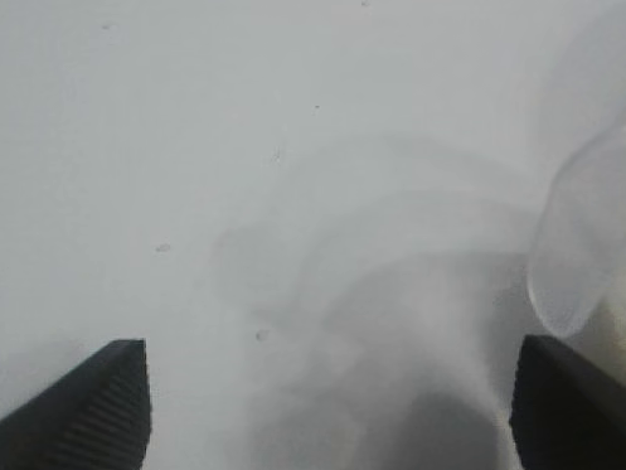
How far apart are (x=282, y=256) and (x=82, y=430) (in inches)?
3.57

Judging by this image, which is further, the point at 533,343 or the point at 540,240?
the point at 540,240

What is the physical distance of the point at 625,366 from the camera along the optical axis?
14.8 centimetres

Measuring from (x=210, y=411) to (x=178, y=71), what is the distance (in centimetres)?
12.9

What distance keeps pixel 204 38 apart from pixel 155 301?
0.114 metres

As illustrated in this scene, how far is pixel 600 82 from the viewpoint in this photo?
211 mm

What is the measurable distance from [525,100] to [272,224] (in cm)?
9.3

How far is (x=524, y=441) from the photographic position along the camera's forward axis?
4.64 inches

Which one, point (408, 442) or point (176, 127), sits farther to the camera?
point (176, 127)

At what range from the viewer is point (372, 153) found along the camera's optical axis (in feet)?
0.660

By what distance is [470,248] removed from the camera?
176 mm

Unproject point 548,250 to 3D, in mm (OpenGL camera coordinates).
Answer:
(62, -4, -171)

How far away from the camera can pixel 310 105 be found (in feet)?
0.712

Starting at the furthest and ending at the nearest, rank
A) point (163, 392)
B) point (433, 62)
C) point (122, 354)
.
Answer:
point (433, 62) → point (163, 392) → point (122, 354)

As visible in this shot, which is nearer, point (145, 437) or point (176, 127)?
point (145, 437)

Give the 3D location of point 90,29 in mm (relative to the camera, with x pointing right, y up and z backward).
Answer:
(-85, 78, -253)

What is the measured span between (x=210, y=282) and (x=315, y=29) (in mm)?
114

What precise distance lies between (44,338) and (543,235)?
13.4 cm

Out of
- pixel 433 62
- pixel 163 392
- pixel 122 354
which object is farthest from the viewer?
pixel 433 62

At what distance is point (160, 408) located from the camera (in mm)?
156

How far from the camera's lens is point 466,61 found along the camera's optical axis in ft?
0.734

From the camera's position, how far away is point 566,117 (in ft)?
0.666

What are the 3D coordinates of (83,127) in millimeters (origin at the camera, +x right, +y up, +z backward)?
(-76, 35, -219)
